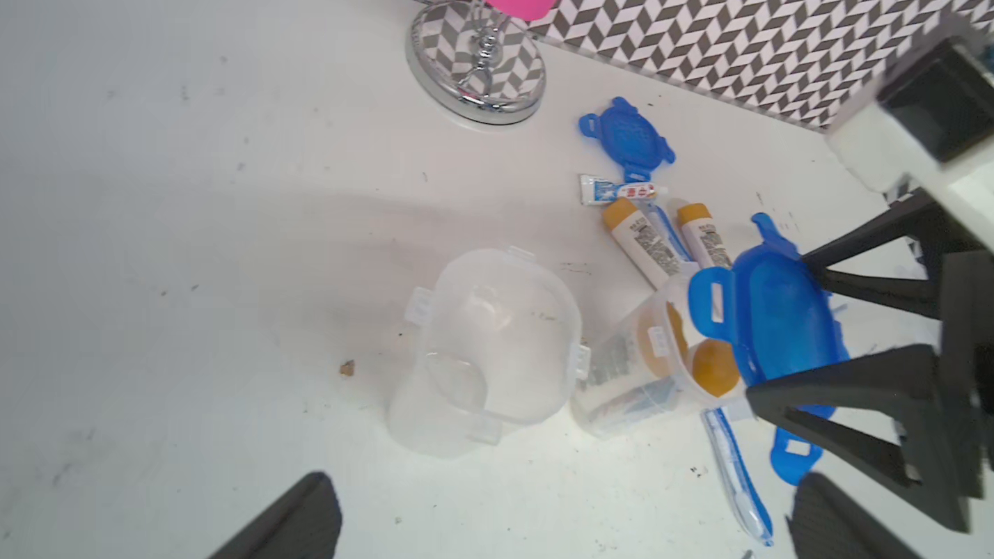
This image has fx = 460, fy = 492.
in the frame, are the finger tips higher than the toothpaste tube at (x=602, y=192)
No.
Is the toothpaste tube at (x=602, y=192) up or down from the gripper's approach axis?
Down.
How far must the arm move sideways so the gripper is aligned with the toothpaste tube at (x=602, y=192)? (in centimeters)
Right 6.1 centimeters.
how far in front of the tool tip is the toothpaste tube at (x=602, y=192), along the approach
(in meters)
Approx. 0.386 meters.
